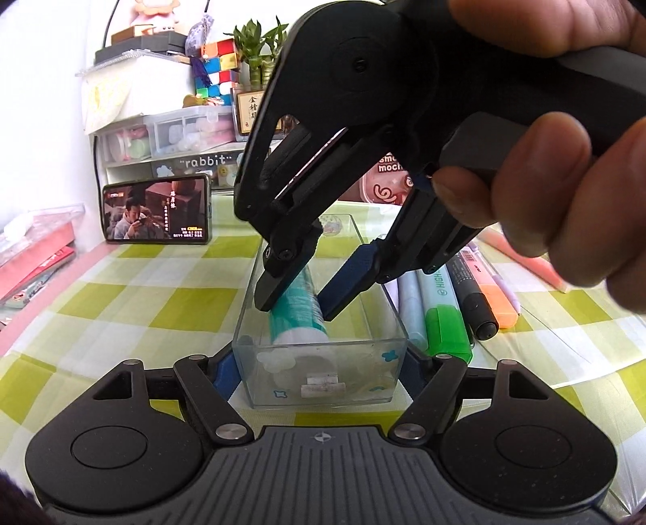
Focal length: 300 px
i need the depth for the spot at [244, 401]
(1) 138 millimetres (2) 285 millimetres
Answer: 1
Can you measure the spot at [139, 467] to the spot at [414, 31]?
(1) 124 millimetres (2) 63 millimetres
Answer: 1
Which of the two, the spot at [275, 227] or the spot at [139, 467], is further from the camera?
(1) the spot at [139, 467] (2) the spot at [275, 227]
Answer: 2
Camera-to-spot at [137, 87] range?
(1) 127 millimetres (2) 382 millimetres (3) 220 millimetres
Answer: 3
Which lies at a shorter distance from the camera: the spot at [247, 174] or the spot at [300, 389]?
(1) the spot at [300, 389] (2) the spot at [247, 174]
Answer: 2
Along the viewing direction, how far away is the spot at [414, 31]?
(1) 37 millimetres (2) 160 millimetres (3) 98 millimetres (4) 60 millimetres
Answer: 4
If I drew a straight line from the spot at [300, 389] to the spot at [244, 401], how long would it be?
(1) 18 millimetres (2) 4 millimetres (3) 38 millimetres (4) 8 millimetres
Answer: 3
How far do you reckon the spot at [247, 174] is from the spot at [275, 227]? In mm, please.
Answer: 24 millimetres
